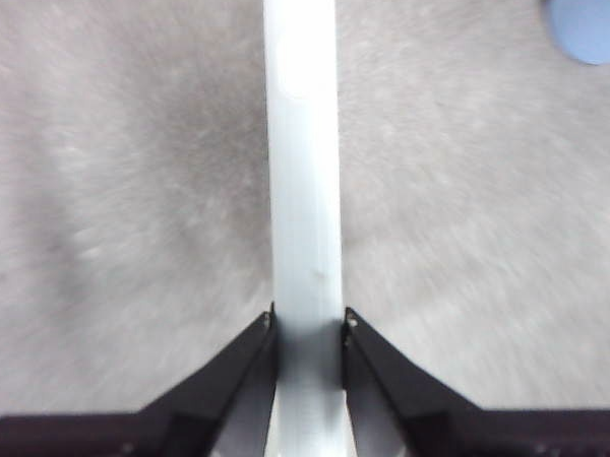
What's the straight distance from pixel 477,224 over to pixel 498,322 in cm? About 5.2 cm
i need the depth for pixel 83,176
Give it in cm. About 23.7 cm
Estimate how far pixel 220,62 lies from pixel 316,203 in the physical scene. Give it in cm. About 16.7 cm
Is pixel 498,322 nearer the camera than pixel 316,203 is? No
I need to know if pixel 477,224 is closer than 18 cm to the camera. No
